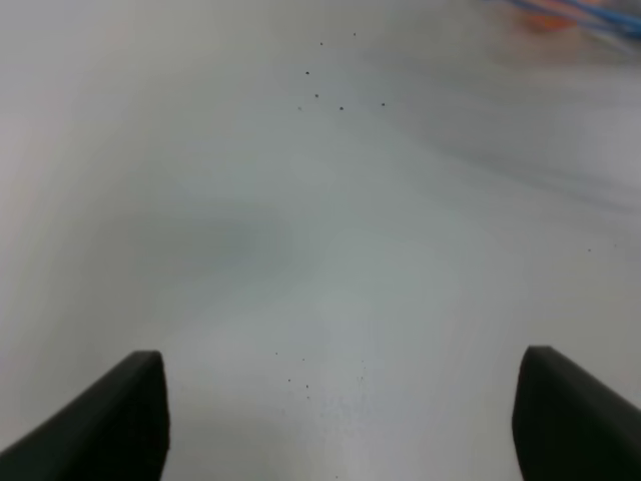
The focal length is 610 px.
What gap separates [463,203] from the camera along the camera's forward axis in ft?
1.439

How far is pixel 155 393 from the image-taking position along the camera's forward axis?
11.5cm

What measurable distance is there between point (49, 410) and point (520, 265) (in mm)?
309

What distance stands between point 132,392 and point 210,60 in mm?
431

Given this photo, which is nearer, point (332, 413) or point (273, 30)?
point (332, 413)

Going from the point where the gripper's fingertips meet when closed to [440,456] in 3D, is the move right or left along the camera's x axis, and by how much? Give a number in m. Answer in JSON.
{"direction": "right", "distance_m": 0.062}

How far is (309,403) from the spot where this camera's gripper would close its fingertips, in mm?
246

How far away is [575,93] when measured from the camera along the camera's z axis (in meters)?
0.497

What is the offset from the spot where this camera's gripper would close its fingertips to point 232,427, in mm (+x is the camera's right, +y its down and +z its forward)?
(-57, 75, 228)

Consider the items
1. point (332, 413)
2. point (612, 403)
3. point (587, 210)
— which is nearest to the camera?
point (612, 403)

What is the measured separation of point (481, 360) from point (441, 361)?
0.025 meters

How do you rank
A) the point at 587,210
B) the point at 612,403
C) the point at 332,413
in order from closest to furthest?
the point at 612,403
the point at 332,413
the point at 587,210

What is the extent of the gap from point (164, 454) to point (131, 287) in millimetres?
283

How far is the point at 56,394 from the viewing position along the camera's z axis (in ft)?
1.166

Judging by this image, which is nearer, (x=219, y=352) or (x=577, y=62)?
(x=219, y=352)

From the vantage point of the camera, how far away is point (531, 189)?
448 mm

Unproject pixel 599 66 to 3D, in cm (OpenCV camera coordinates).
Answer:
(22.9, -14.9, 51.3)

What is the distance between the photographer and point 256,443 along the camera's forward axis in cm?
34.8

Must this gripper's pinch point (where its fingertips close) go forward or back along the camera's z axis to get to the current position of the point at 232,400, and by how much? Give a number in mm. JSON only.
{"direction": "forward", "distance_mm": 236}

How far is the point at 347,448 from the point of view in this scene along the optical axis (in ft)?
1.146

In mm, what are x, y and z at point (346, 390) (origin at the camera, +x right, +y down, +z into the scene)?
(12, 88, 366)

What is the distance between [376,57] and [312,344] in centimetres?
25.6

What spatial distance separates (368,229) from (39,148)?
0.243 metres

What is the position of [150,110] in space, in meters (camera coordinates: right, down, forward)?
(-0.133, -0.101, 0.464)

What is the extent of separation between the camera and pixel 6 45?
48.9 cm

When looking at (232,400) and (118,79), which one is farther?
(118,79)

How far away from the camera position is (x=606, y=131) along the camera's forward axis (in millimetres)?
479
